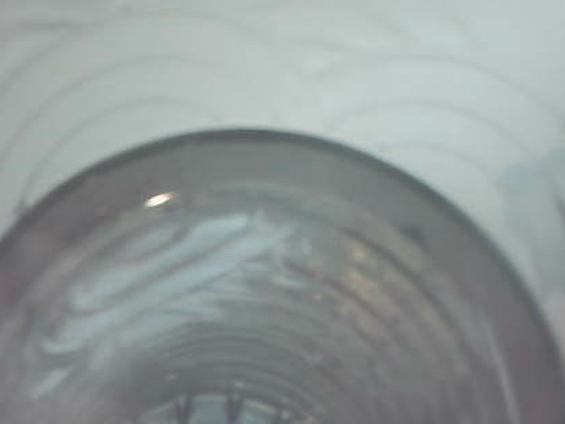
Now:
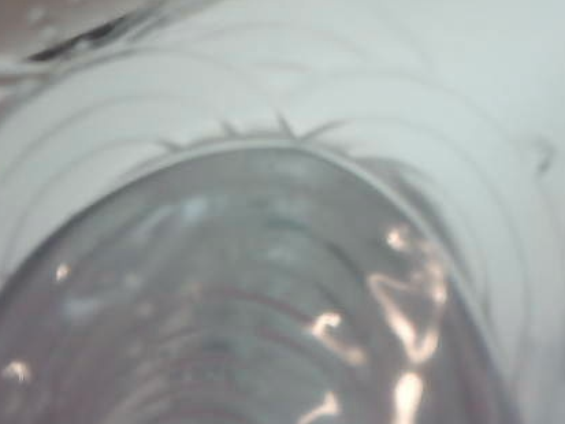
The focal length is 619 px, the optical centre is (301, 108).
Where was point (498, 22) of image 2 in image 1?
out of view
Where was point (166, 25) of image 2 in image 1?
out of view
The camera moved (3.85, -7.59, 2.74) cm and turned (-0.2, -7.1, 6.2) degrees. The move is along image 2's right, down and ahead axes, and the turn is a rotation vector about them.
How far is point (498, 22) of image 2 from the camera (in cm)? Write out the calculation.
Match in image 1: out of view, so can't triangulate
Depth by eye ≈ 38.1 cm
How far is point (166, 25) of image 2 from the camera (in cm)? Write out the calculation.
Match in image 1: out of view, so can't triangulate
Depth by eye ≈ 38.1 cm
